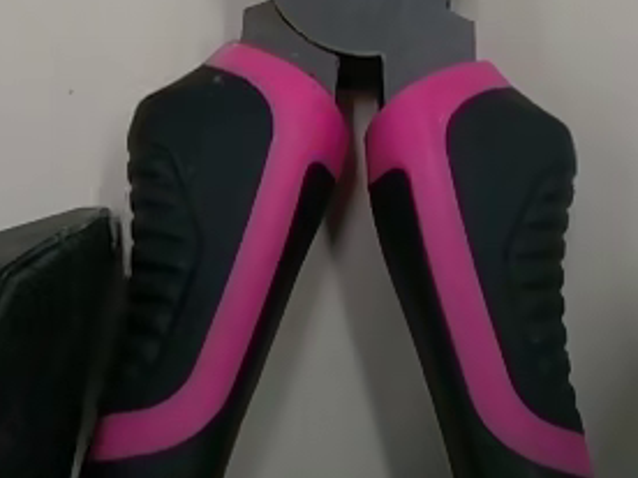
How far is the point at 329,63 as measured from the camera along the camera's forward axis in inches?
3.83

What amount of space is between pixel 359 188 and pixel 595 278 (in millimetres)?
30

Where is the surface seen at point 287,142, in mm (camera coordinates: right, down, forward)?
(-3, -9, 89)

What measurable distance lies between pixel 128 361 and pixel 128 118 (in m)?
0.04

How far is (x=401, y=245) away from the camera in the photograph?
0.292 feet

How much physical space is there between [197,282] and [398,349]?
0.03m

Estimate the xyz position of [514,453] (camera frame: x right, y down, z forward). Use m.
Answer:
(0.017, 0.019, 0.080)

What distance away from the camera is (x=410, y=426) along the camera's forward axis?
0.328 feet

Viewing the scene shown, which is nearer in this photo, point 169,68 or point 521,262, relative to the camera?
point 521,262

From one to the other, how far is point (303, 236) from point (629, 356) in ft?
0.14

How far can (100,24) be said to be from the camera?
0.12 metres

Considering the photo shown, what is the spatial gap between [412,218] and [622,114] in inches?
1.68

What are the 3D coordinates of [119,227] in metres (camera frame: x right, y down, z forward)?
(-0.022, -0.001, 0.104)

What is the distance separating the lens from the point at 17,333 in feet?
0.25

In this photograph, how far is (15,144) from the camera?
4.31 inches

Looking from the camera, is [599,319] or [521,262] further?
[599,319]

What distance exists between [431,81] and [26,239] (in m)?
0.04

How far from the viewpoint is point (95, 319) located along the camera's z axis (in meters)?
0.10

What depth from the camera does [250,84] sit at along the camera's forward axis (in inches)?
3.60

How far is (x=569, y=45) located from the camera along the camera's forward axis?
0.12 m
